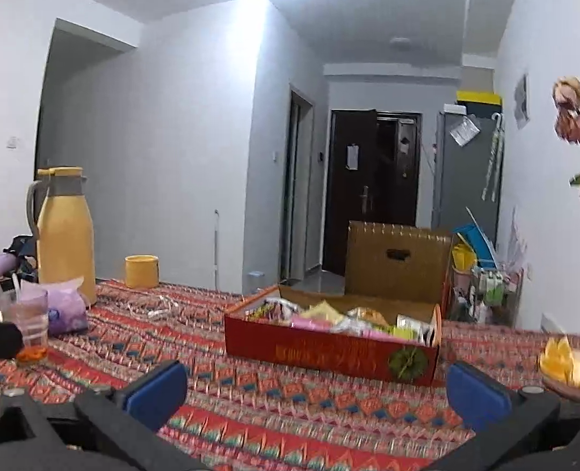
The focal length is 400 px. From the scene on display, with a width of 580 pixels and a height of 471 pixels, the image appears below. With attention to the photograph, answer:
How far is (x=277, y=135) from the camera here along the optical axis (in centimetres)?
368.7

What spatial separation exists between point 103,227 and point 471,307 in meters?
3.374

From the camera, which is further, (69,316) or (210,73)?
(210,73)

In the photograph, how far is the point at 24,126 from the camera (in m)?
2.464

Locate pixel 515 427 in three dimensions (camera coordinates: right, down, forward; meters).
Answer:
(0.045, 0.038, 0.063)

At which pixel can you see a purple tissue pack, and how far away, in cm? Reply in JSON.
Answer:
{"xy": [67, 307], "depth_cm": 64.1}

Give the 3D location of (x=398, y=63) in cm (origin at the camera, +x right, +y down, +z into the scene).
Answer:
(128.9, -215.7, 448.2)

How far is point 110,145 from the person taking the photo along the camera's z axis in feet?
11.846

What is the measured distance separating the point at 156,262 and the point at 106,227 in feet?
9.978

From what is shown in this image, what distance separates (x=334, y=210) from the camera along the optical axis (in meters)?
4.975

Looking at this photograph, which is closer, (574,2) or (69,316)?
(69,316)

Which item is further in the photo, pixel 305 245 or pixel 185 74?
pixel 305 245

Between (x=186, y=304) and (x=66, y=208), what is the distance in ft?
1.157

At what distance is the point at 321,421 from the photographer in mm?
431

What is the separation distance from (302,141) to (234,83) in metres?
1.518

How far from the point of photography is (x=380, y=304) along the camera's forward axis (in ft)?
2.455

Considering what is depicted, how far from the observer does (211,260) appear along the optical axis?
331.8 cm

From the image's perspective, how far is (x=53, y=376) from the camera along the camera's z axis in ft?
1.559

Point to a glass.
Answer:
(28,323)
